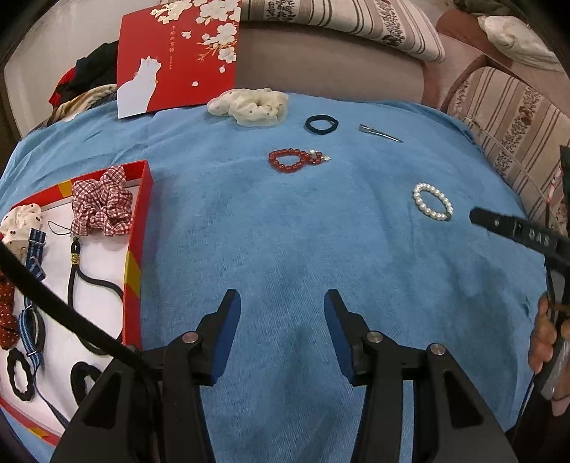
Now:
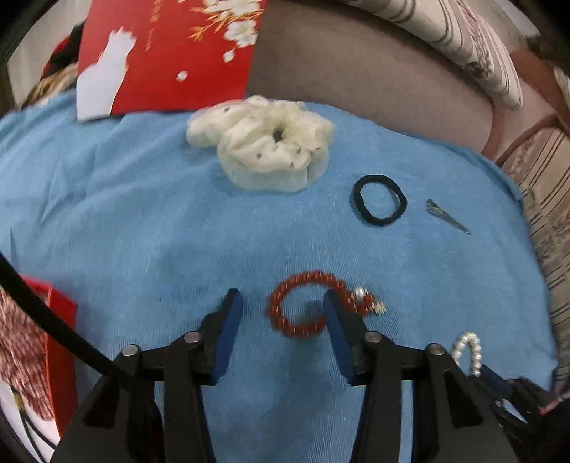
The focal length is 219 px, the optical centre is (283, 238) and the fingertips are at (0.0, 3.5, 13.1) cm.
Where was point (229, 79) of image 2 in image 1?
[224, 83]
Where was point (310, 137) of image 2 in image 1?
[275, 100]
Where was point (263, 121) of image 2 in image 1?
[250, 97]
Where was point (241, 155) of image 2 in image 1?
[241, 111]
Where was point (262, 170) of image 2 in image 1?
[252, 118]
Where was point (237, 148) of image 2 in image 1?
[239, 108]
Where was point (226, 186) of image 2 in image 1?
[235, 127]
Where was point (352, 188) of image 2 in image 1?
[304, 122]
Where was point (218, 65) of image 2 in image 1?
[216, 75]
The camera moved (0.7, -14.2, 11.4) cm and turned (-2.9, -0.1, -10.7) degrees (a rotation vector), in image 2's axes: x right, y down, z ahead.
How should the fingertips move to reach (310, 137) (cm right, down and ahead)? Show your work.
In image 1: (275, 100)
Lens distortion: too large to triangulate
Estimated depth ≈ 16.2 cm
Right of the camera ≈ 2.2 cm
Down from the camera ≈ -8.2 cm
Offset = (right, down, depth) − fingertips = (2.2, -8.2, 16.2) − (0.0, 3.5, 13.1) = (2.2, -11.7, 3.1) cm
Between the fingers? no
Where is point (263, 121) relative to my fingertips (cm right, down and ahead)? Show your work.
In image 1: (250, 97)
Lens distortion: too large to triangulate
Estimated depth ≈ 15.0 cm
Right of the camera ≈ -1.5 cm
Down from the camera ≈ -8.9 cm
Offset = (right, down, depth) − fingertips = (-1.5, -8.9, 15.0) − (0.0, 3.5, 13.1) = (-1.5, -12.4, 1.9) cm
Between the fingers? no
